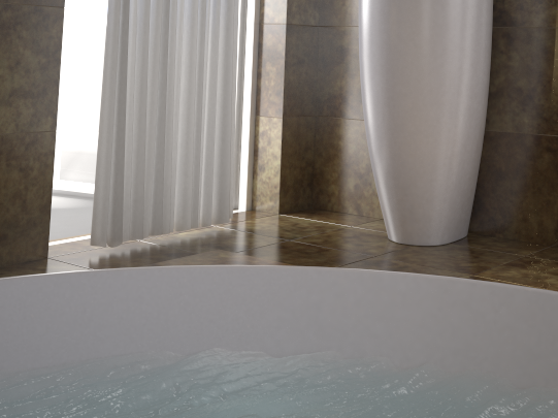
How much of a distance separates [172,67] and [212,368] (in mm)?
1516

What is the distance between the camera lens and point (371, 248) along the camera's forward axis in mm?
2926

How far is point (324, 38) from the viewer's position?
3.51 m

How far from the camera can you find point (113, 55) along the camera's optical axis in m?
2.71

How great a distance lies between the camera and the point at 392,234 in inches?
119

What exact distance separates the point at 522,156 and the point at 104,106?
4.51 ft

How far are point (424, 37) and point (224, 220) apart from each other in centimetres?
93

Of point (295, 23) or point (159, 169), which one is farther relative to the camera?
point (295, 23)

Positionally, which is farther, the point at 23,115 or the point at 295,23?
the point at 295,23

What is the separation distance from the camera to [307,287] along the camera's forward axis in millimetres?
1711

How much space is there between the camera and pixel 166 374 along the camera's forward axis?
5.05 ft

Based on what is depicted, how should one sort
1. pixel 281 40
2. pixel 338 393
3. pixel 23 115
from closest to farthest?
pixel 338 393, pixel 23 115, pixel 281 40

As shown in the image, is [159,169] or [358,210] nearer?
[159,169]

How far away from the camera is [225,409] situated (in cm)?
141

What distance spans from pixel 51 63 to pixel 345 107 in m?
1.25

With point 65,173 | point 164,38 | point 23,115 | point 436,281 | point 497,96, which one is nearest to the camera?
point 436,281

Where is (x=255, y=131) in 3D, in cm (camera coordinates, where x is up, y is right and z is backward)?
(29, -9, -353)

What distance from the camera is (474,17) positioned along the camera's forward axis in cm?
277

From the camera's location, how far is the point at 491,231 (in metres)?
3.14

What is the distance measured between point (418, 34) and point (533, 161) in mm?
618

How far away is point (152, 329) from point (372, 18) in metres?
1.50

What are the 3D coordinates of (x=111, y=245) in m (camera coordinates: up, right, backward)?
(-0.09, -0.49, -2.81)

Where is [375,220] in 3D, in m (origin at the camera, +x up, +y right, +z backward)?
(-0.04, 0.36, -3.40)
